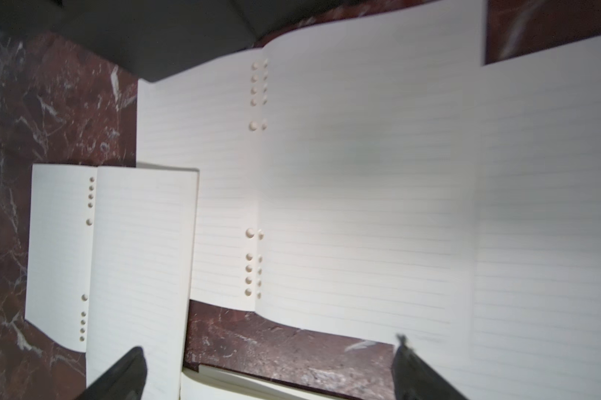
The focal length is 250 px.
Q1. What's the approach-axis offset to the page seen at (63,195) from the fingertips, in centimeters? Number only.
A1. 23.6

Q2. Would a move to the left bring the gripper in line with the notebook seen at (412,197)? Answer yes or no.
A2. no

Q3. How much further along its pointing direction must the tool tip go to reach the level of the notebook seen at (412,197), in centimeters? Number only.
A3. 9.2

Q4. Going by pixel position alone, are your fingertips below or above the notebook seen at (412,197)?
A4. below

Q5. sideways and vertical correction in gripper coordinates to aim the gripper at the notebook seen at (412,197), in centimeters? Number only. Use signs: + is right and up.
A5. [9.5, 2.5]

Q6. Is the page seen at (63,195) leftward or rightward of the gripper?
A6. left

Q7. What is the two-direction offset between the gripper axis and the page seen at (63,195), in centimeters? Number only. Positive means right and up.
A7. [-26.8, -3.2]

